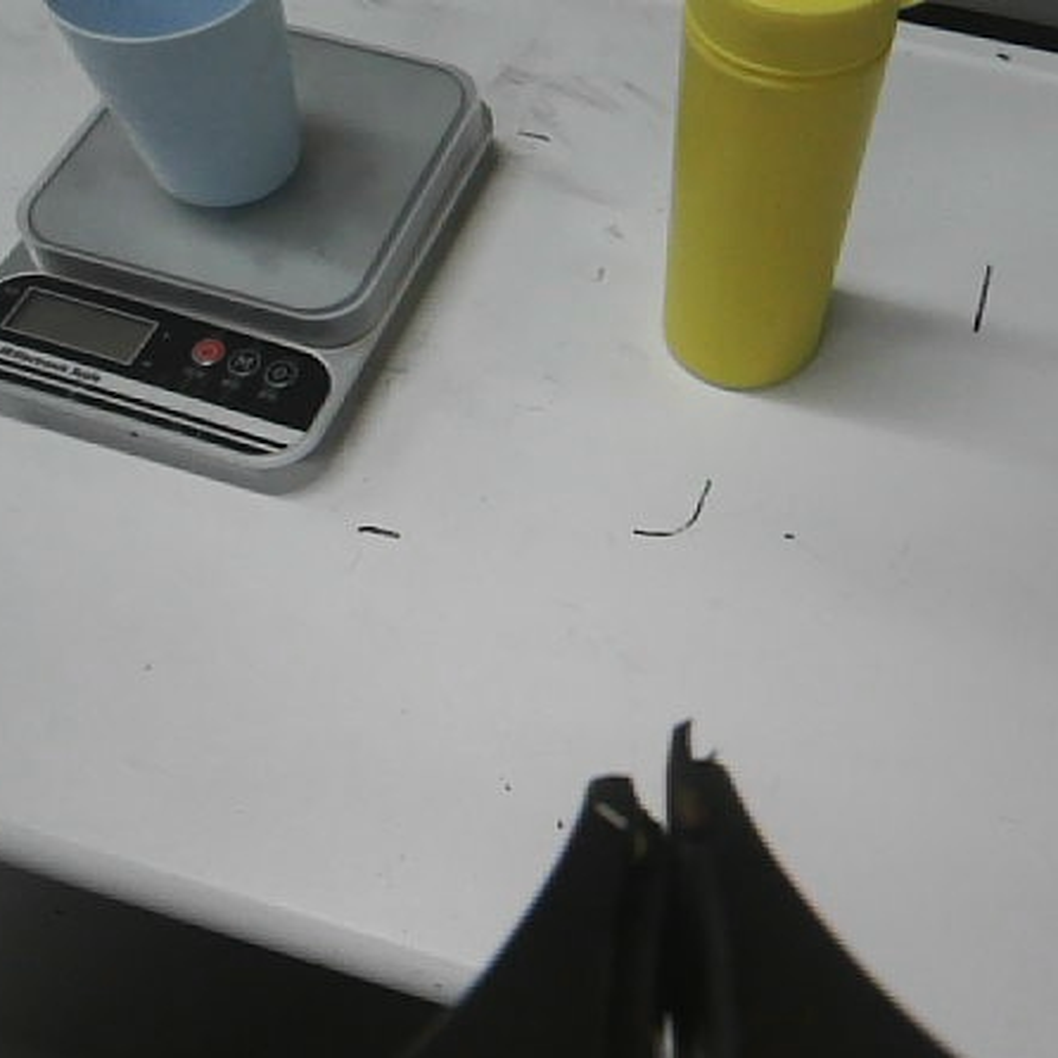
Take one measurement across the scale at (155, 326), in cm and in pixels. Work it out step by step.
Real span ~ 14.9 cm
Edge pixels: (64, 149), (392, 330)
Span in pixels = sqrt((392 - 64)**2 + (330 - 149)**2) = 375 px
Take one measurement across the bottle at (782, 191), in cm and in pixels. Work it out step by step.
Real span ~ 5.8 cm
Edge pixels: (674, 183), (849, 196)
Span in pixels = sqrt((849 - 674)**2 + (196 - 183)**2) = 175 px
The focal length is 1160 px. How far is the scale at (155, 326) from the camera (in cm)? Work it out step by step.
Depth = focal length * real span / span in pixels = 1160 * 14.9 / 375 = 46.1 cm
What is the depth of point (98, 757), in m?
0.375
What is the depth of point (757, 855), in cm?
9.4
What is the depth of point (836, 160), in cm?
36.3
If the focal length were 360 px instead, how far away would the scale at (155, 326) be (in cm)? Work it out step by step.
Depth = focal length * real span / span in pixels = 360 * 14.9 / 375 = 14.3 cm
